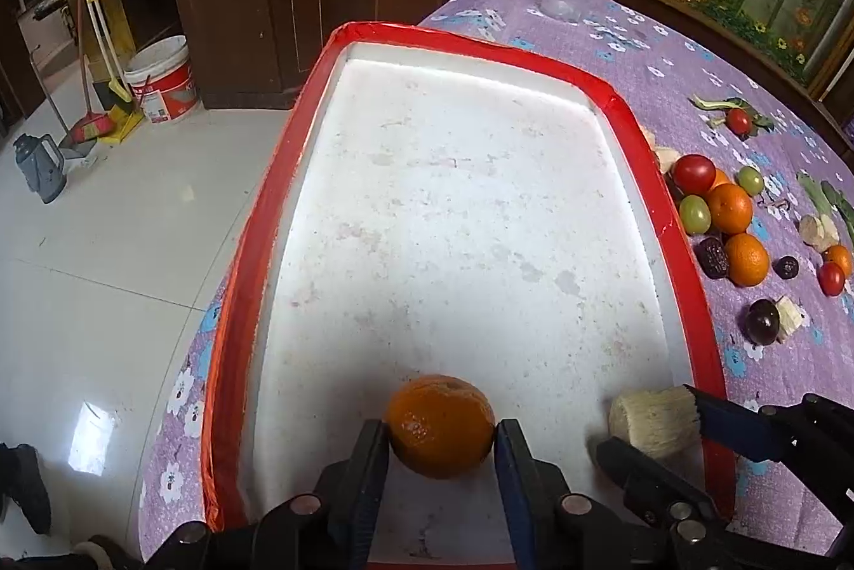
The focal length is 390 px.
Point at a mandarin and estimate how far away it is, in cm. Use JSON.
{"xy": [439, 426], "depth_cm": 11.2}
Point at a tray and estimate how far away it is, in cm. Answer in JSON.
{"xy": [681, 245], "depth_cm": 18.0}
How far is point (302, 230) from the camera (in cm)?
16.7
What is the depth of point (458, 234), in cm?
18.1
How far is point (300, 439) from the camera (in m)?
0.134
